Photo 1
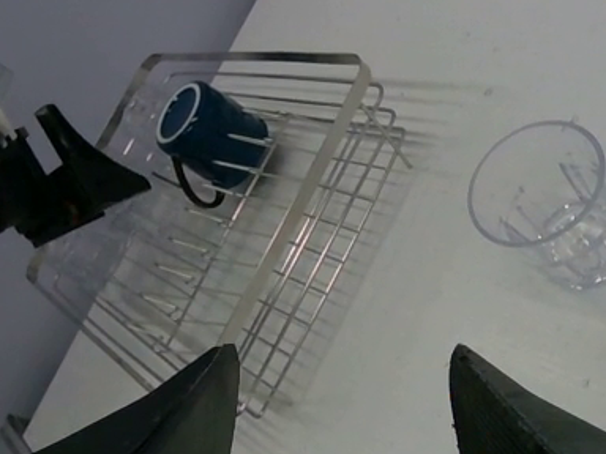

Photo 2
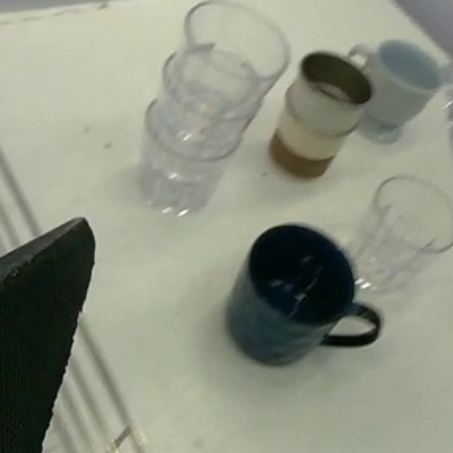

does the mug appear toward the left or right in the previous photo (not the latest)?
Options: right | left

left

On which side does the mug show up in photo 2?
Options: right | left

right

